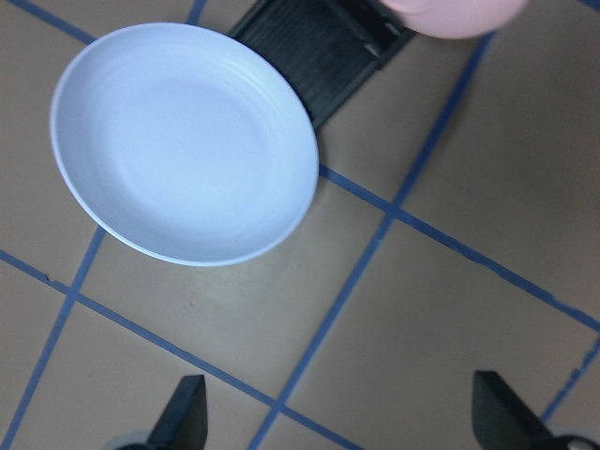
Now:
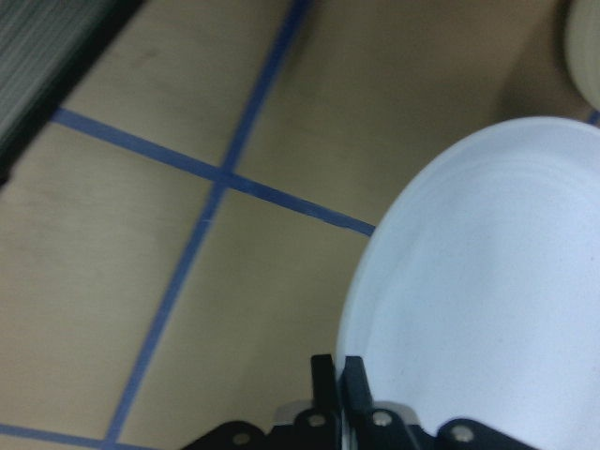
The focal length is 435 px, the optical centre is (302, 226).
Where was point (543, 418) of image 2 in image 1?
out of view
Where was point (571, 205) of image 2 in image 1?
out of view
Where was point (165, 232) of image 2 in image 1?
[348, 244]
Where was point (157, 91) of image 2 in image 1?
[363, 150]
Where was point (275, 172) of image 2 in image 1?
[430, 211]
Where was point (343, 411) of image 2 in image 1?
on the gripper
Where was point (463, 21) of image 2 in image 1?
out of view
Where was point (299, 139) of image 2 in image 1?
[451, 190]
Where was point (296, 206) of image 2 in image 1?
[442, 239]
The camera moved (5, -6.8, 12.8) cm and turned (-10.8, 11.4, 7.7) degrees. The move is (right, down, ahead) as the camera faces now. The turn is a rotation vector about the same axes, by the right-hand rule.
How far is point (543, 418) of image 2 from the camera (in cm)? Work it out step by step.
In image 1: out of view, so can't triangulate
Depth by eye ~ 21.7 cm
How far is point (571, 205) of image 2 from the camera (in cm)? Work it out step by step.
In image 1: out of view, so can't triangulate
Depth by eye ~ 20.2 cm
